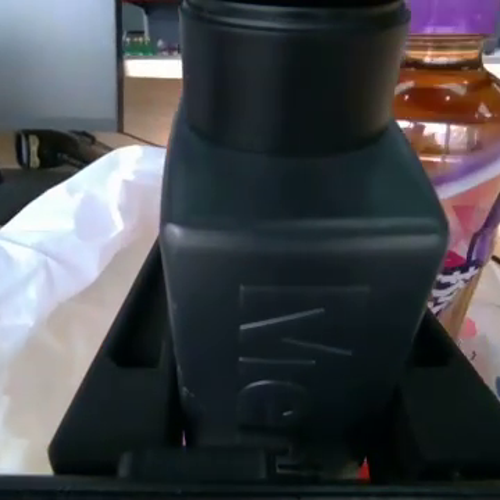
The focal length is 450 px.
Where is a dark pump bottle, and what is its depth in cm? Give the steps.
Position in the image: (303, 234)
Opposite edges: (161, 233), (446, 233)
Size in the image = 446 - 161 = 285 px
True size ~ 3.4 cm
Depth = focal length * true size / size in the image = 450 * 3.4 / 285 = 5.4 cm
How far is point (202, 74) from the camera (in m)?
0.06
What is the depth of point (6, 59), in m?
0.55
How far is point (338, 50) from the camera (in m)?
0.05
